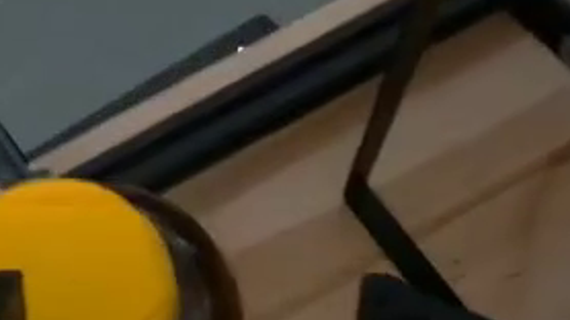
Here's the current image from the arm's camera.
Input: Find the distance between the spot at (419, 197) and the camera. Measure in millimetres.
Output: 269 mm
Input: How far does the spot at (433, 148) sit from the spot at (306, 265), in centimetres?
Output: 6.9 cm
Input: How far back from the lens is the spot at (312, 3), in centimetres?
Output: 140.3 cm
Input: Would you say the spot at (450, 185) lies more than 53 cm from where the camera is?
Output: no
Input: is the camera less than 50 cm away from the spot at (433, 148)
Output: yes
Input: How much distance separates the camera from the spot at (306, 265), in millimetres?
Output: 257 mm
